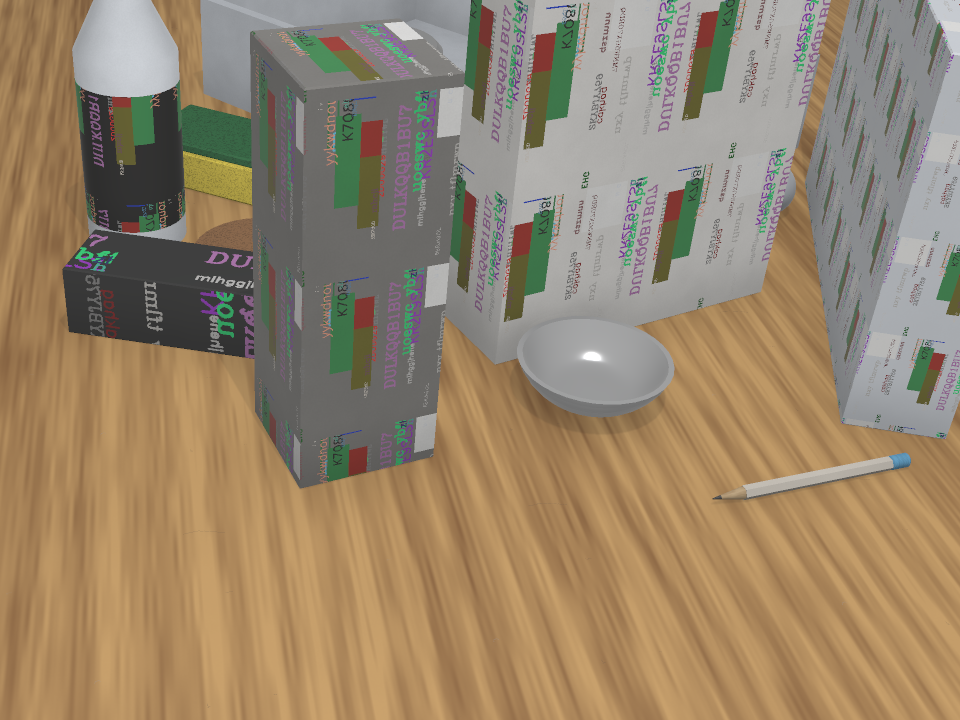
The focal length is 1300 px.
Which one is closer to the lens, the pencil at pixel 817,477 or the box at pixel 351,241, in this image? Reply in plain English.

Comparing the pencil at pixel 817,477 with the box at pixel 351,241, the nearer to the camera is the box.

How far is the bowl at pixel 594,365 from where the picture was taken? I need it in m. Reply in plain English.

The image puts the bowl at pixel 594,365 at a depth of 0.718 m.

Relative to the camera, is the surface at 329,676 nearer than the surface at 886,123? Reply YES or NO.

YES

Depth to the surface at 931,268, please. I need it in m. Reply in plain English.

The surface at 931,268 appears at a camera distance of 0.642 m.

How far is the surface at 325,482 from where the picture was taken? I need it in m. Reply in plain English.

The surface at 325,482 is at a depth of 0.621 m.

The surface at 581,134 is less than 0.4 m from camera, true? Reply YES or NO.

NO

